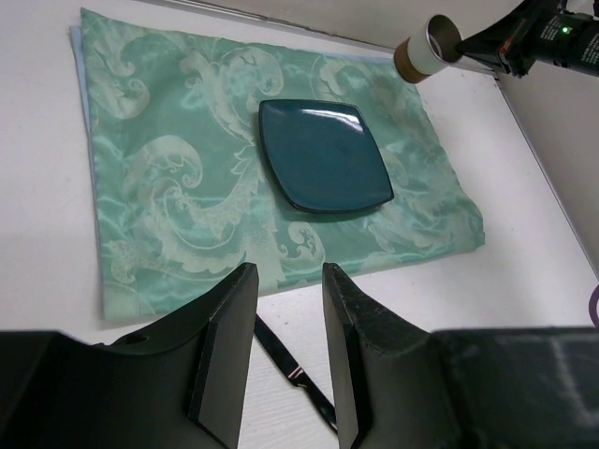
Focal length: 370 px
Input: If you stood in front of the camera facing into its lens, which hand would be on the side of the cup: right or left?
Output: left
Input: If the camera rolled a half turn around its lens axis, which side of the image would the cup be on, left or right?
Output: left
